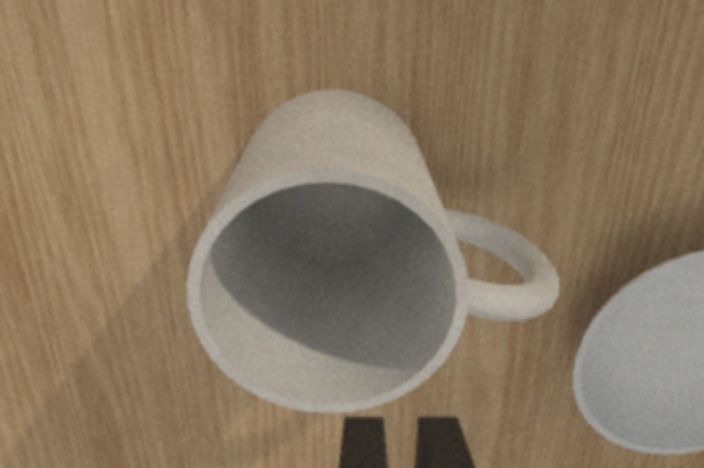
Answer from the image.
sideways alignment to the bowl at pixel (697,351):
right: 14.3 centimeters
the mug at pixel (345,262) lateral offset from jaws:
left: 1.0 centimeters
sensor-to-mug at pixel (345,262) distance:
23.6 centimeters
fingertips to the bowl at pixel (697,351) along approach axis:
13.1 centimeters
